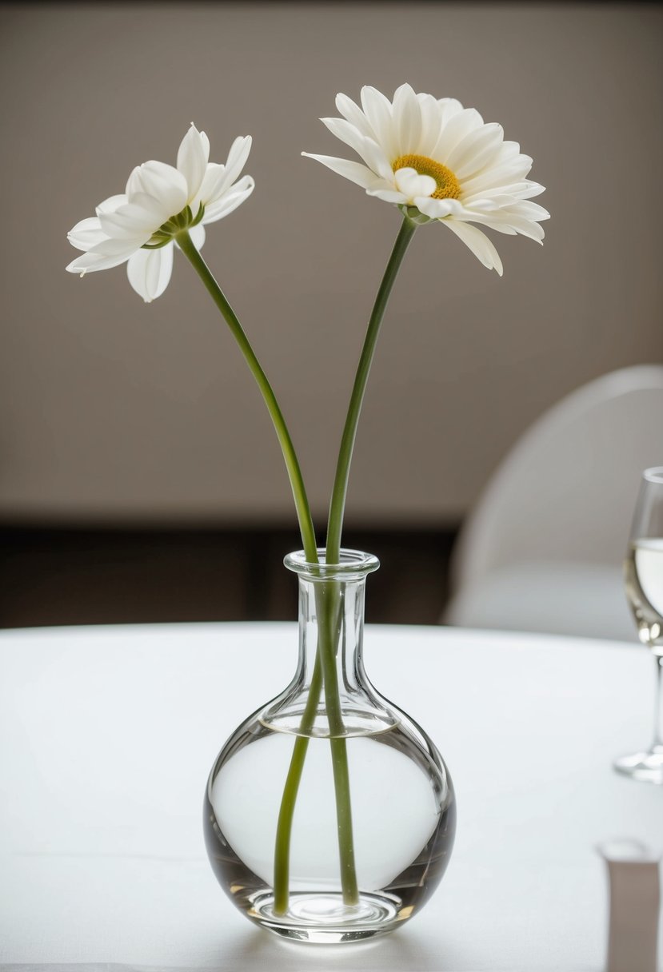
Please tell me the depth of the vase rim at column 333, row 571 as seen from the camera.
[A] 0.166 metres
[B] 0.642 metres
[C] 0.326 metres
B
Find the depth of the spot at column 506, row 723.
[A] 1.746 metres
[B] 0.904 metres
B
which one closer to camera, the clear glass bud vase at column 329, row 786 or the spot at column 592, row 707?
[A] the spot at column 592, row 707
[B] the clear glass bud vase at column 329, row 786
B
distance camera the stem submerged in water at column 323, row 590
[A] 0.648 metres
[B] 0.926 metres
A
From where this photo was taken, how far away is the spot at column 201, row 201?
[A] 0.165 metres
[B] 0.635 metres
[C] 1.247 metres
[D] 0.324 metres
B
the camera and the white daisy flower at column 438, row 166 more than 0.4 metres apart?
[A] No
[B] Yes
B
